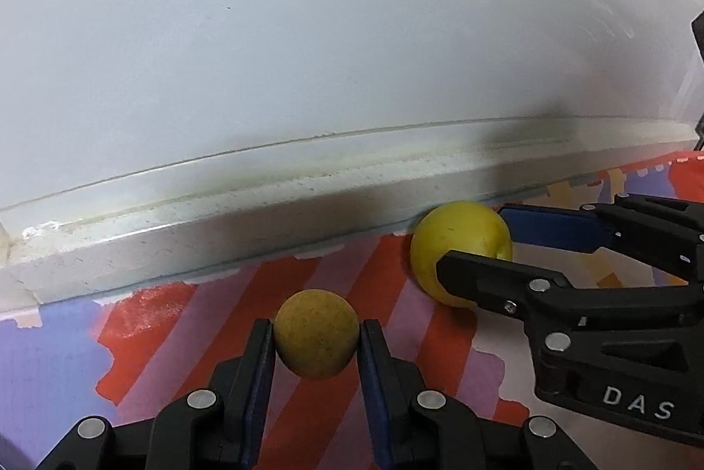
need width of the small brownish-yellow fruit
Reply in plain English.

The real-world width of the small brownish-yellow fruit is close to 2.6cm.

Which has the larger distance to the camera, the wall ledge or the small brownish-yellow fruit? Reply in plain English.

Comparing how far the wall ledge and the small brownish-yellow fruit are from the camera, the farther is the wall ledge.

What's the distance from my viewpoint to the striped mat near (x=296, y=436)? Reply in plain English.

Relative to the camera, the striped mat sits at a depth of 13.2cm.

